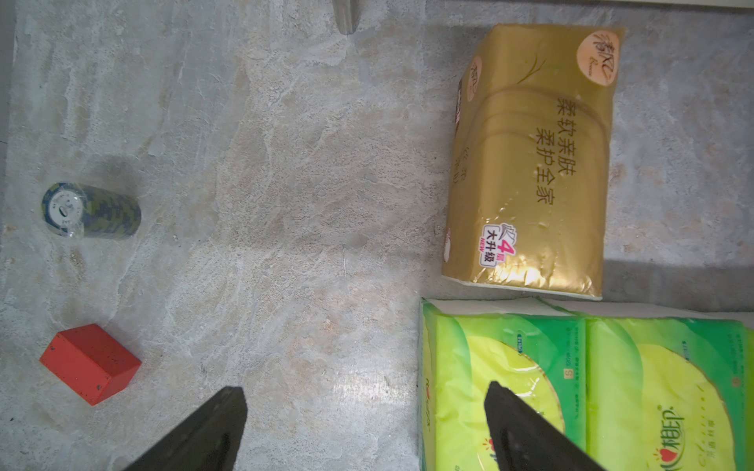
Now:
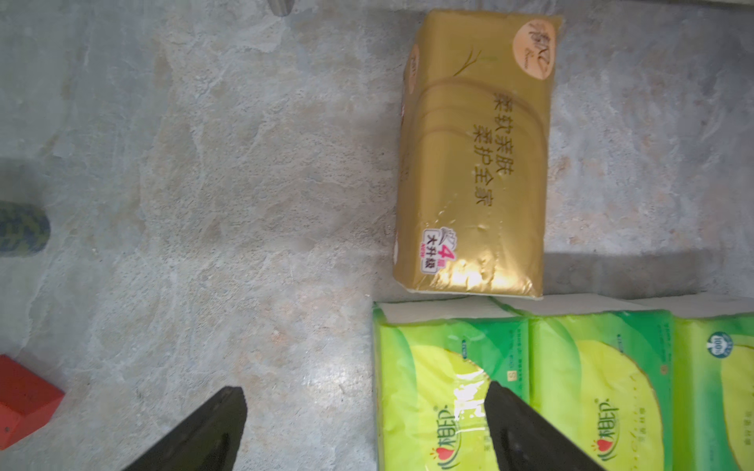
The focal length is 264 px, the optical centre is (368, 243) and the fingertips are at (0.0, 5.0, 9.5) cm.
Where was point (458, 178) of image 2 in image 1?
[519, 178]
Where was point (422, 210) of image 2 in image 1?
[482, 207]
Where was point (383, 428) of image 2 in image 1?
[436, 415]
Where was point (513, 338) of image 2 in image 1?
[570, 336]
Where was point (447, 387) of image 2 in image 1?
[502, 380]
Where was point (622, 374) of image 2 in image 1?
[688, 382]
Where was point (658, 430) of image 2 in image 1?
[729, 446]
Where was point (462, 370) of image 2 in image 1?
[517, 364]
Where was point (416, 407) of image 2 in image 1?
[471, 396]
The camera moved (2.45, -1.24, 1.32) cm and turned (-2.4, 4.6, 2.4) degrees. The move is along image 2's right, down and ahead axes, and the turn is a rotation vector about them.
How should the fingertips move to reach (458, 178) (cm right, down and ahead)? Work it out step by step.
In image 1: (519, 178)
Lens distortion: small
Corrected for the turn = (519, 178) rotated by (2.4, -4.6, -2.4) degrees = (491, 163)
Disparity in x = 491 − 458 = 33 px
Pixels from centre = 491 − 368 = 123 px
Depth = (focal length × move right − pixels from centre × move ahead) ÷ disparity = (264 × 2.45 − 123 × 1.32) ÷ 33 = (646.8 − 162.36) ÷ 33 = 484.44 ÷ 33 = 14.7 cm
Right of the camera ≈ 5.0 cm
Down from the camera ≈ -3.4 cm
Offset = (right, down, depth) − fingertips = (5.0, -3.4, 14.7) − (0.0, 5.0, 9.5) = (5.0, -8.4, 5.2) cm
Between the fingers? no
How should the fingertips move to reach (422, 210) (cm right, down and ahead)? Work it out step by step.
In image 1: (482, 207)
Lens distortion: small
Corrected for the turn = (482, 207) rotated by (2.4, -4.6, -2.4) degrees = (457, 193)
Disparity in x = 457 − 422 = 35 px
Pixels from centre = 457 − 368 = 89 px
Depth = (focal length × move right − pixels from centre × move ahead) ÷ disparity = (264 × 2.45 − 89 × 1.32) ÷ 35 = (646.8 − 117.48) ÷ 35 = 529.32 ÷ 35 = 15.1 cm
Right of the camera = (x − centre x) × depth ÷ focal length = (422 − 368) × 15.1 ÷ 264 = 3.1 cm
Down from the camera = (y − centre y) × depth ÷ focal length = (210 − 243) × 15.1 ÷ 264 = -1.9 cm
Offset = (right, down, depth) − fingertips = (3.1, -1.9, 15.1) − (0.0, 5.0, 9.5) = (3.1, -6.9, 5.6) cm
Between the fingers? no
